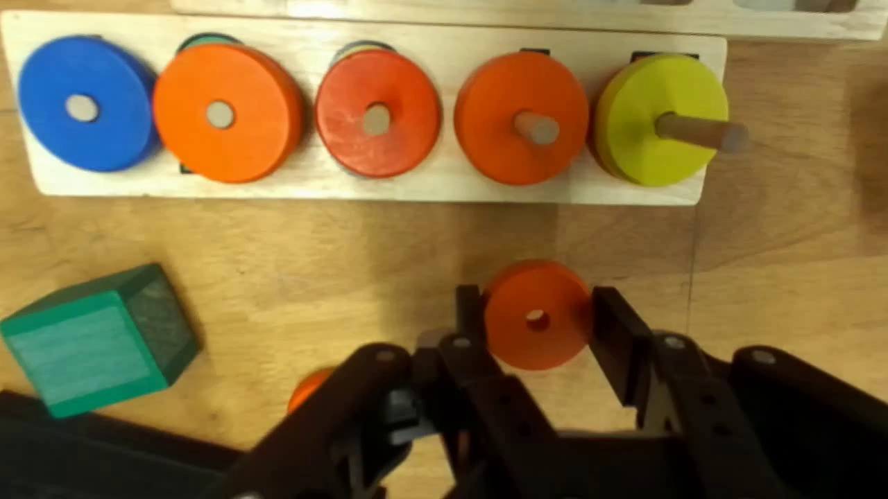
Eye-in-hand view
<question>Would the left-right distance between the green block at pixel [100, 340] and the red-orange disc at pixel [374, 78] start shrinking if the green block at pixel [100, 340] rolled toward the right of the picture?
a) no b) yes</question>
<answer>b)</answer>
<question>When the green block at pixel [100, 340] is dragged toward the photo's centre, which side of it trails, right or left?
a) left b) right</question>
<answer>a)</answer>
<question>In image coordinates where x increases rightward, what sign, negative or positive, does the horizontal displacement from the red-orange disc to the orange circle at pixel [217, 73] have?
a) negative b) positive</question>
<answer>a)</answer>
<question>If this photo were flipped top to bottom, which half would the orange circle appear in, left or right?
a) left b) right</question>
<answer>a)</answer>
